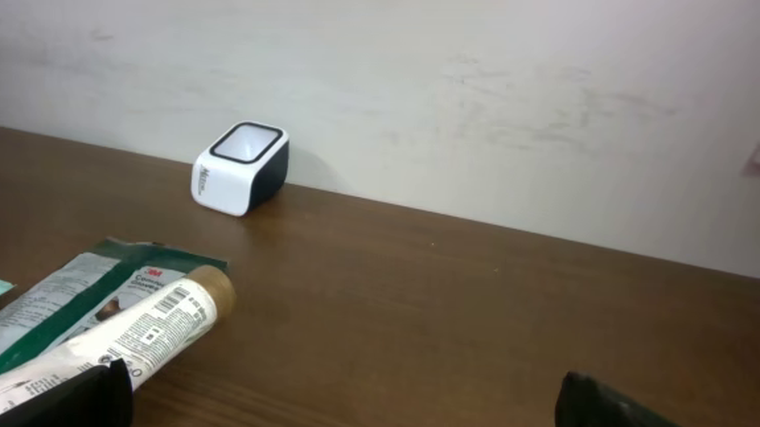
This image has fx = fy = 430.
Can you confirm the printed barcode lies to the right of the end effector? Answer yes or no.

No

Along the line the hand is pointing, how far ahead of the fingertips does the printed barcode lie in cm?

18.6

